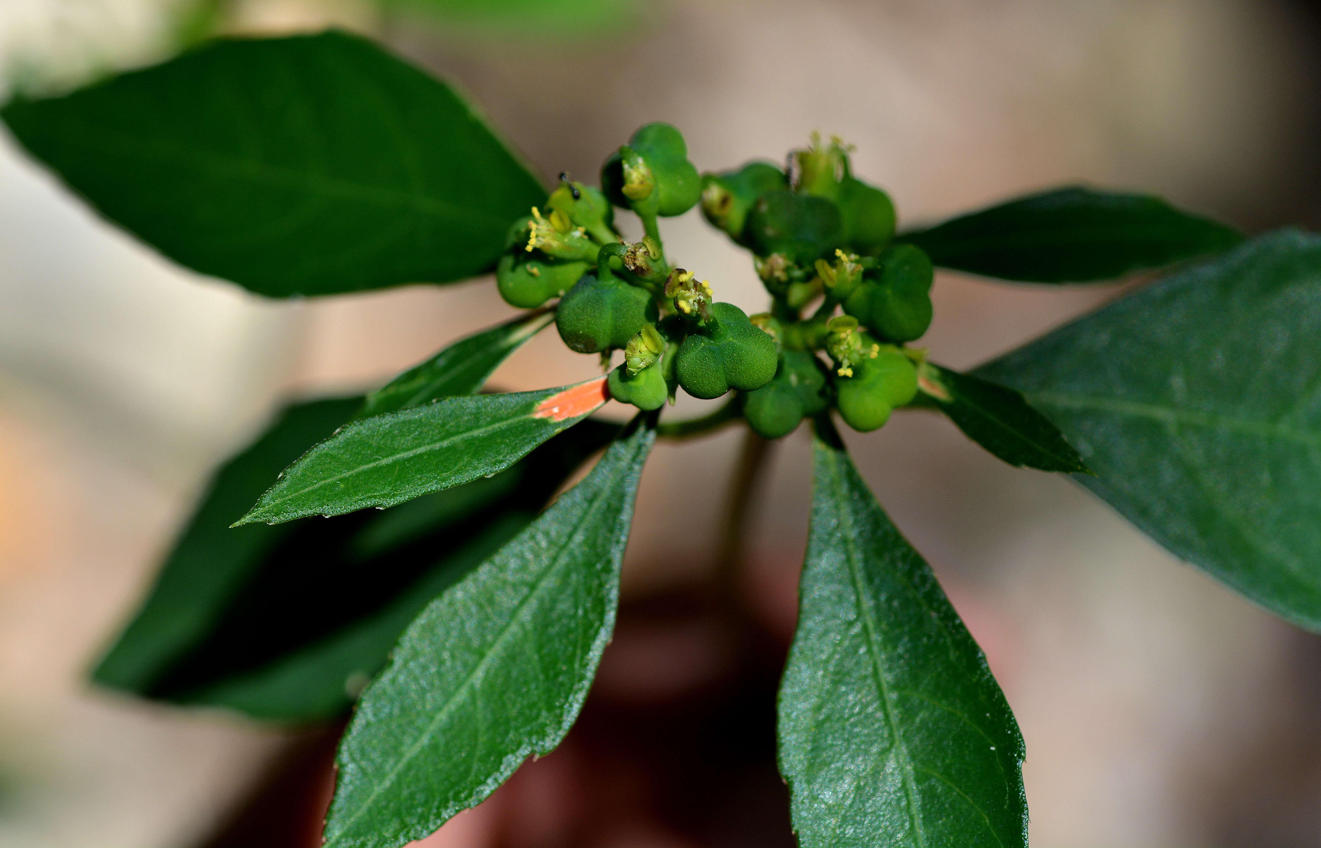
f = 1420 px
- Estimate depth: the green leaf @ <351, 592>. [centimetres]
- About 9.3 centimeters from the camera.
